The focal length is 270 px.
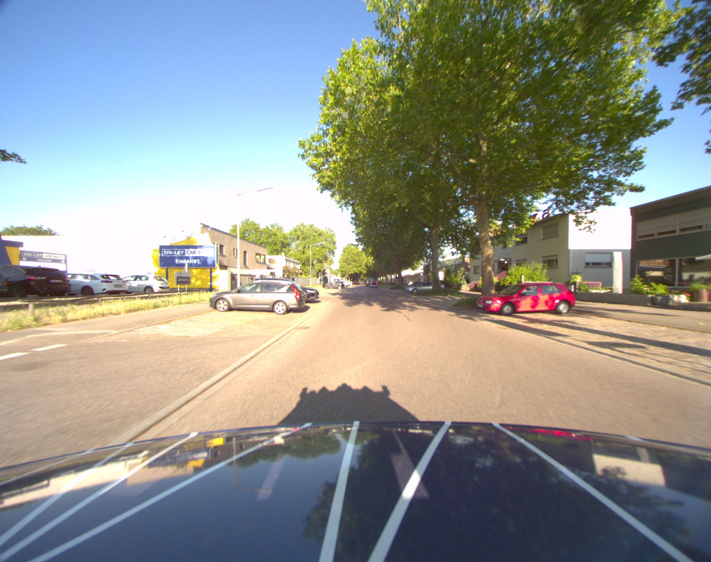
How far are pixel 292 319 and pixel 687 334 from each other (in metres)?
13.0

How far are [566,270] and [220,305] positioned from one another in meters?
29.9

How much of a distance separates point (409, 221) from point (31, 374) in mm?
31314

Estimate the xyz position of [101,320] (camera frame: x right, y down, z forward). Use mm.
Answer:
(-9313, 1462, 9926)

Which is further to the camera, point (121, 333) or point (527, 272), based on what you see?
point (527, 272)

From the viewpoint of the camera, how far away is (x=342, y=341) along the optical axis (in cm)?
778

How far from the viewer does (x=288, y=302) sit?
12.3 meters

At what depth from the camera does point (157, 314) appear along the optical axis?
457 inches

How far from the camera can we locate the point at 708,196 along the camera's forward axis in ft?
49.9

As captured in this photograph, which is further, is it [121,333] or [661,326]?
[661,326]

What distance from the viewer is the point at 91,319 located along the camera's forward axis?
9.69 metres

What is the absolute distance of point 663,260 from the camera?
1915 cm

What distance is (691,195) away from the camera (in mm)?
15953

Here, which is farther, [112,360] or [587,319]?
[587,319]

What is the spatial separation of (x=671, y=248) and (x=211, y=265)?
3624cm

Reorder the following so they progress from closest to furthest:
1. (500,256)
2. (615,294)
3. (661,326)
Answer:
1. (661,326)
2. (615,294)
3. (500,256)

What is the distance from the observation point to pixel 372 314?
12.6 metres

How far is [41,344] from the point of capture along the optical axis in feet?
21.9

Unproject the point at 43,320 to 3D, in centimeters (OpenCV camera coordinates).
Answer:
(-998, 127, 869)

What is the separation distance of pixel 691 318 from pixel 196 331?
17738 millimetres

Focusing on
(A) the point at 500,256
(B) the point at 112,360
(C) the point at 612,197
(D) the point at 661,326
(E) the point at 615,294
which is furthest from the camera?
(A) the point at 500,256

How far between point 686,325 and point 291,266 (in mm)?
67563

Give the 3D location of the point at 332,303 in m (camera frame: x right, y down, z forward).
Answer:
(-1.70, 1.68, 20.00)
